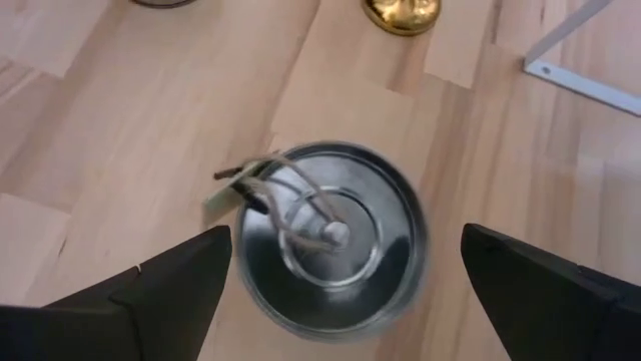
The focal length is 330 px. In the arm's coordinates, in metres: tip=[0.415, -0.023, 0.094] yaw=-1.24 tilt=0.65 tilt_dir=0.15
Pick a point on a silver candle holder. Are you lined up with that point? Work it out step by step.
Silver candle holder: at (326, 236)
Going straight down, the gripper lands at: (339, 243)
Gap right in the picture ≈ -0.005 m
Gap up in the picture ≈ 0.003 m
Picture right, in the arm's axes = (cos(yaw), sin(yaw)) = (cos(-1.24), sin(-1.24)) = (0.325, -0.946)
Picture up, in the arm's axes = (-sin(yaw), cos(yaw)) = (0.946, 0.325)
Move = gap right × picture right + gap up × picture up = -0.005 × (0.325, -0.946) + 0.003 × (0.946, 0.325) = (0.001, 0.006) m
New position = tip + move = (0.415, -0.023) + (0.001, 0.006) = (0.416, -0.017) m
Length of the move = √(0.001² + 0.006²) = 0.006 m
Lined up (within 0.02 m)? 0.006 < 0.02, so yes
